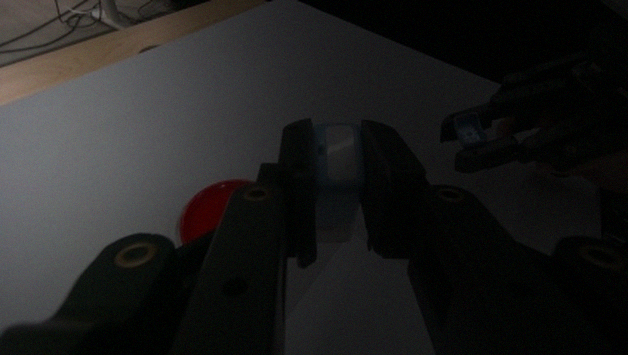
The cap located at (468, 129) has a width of 18 mm.
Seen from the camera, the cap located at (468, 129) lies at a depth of 230 mm.
